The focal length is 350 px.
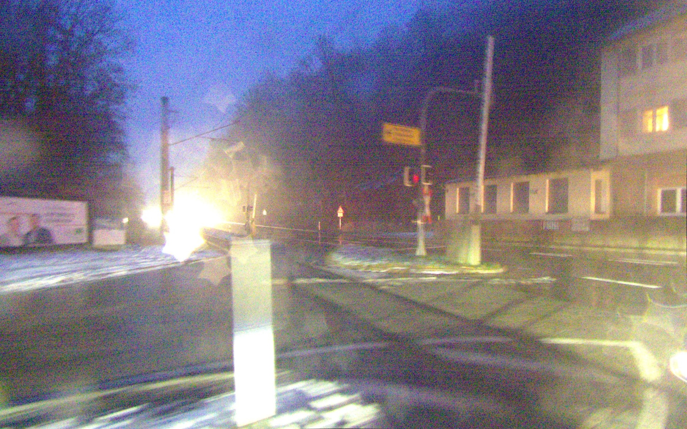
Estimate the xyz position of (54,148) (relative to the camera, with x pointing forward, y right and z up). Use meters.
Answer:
(20.24, -16.73, 3.78)

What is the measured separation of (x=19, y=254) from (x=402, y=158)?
12.6 metres

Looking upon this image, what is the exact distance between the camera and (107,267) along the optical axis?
31.2ft

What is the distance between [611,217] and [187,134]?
20.9m

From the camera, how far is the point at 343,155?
44502 millimetres

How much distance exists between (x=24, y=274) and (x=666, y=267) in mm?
21406

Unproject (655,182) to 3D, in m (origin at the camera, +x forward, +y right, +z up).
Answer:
(17.02, 14.93, 1.62)

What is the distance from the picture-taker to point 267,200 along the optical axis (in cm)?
7217

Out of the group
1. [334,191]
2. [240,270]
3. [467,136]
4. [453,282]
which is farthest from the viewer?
[334,191]

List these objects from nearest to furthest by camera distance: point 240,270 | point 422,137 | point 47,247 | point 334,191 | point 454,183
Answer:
point 240,270 → point 422,137 → point 47,247 → point 454,183 → point 334,191

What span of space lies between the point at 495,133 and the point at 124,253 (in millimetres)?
13137

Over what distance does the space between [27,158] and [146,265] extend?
11.4 meters

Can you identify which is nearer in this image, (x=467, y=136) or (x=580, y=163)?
(x=467, y=136)

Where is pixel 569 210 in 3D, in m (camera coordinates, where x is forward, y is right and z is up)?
(18.91, 11.98, 0.35)

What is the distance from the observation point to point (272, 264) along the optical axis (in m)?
10.9

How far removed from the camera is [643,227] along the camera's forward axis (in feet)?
49.2

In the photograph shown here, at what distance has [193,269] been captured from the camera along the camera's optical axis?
10.1 metres

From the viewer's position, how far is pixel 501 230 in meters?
21.2

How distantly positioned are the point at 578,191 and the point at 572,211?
1.05m

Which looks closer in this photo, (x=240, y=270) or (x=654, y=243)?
(x=240, y=270)

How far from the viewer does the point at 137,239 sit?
18159 millimetres

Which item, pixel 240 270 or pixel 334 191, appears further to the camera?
pixel 334 191

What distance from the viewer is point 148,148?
1722 centimetres
